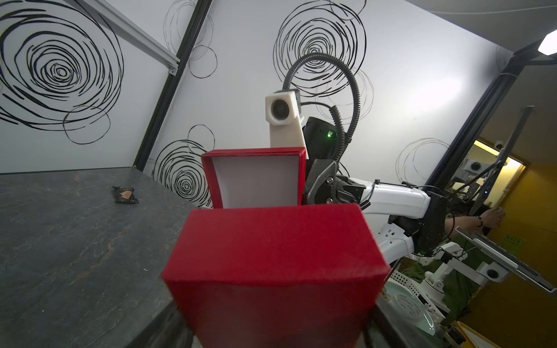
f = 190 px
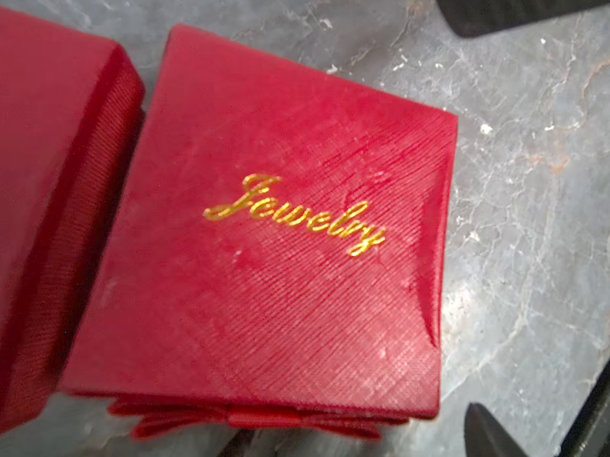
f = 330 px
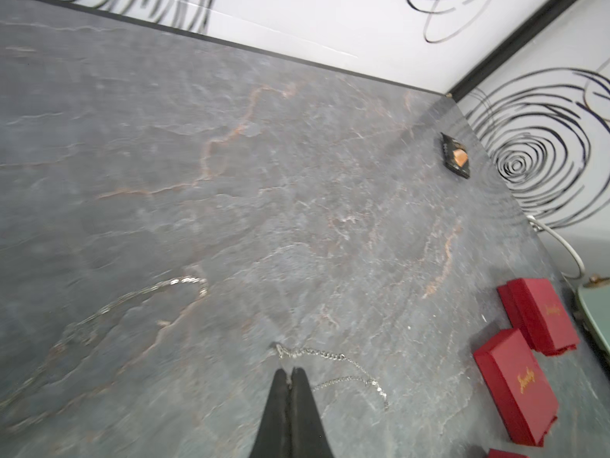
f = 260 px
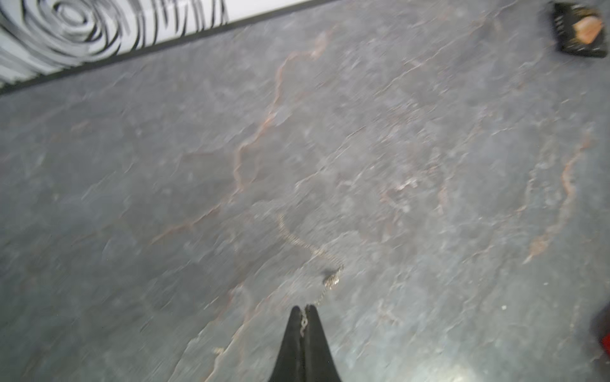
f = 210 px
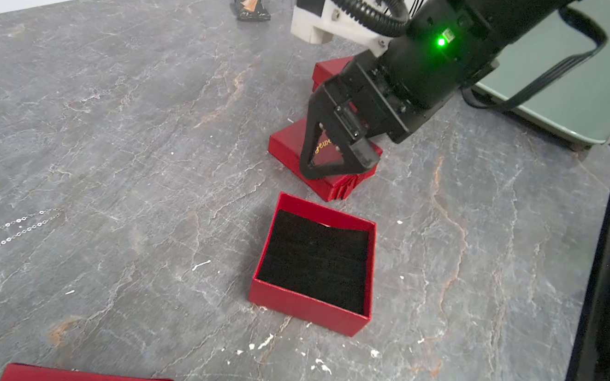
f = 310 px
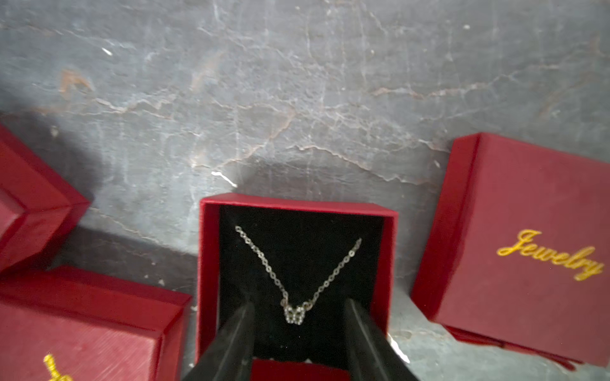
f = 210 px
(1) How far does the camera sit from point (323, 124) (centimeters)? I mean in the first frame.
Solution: 29.3
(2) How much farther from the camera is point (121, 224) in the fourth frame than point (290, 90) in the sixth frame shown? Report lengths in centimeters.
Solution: 5.5
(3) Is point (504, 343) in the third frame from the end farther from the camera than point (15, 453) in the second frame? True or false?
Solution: True
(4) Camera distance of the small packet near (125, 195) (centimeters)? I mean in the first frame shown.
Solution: 55.8
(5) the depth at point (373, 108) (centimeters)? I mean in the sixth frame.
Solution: 11.3
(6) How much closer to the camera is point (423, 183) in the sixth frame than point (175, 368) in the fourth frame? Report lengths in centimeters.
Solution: 3.2
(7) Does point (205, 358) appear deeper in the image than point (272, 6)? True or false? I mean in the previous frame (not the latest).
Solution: False
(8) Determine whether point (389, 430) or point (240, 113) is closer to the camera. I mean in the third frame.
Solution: point (389, 430)
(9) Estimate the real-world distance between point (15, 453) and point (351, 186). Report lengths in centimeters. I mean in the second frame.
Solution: 11.0
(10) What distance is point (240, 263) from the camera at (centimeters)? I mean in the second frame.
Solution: 8.4
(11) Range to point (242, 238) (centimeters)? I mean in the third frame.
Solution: 21.4
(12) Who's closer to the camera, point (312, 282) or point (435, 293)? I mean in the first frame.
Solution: point (312, 282)
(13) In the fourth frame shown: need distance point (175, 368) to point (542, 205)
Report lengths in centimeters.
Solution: 33.5
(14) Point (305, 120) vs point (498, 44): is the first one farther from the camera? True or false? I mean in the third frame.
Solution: False
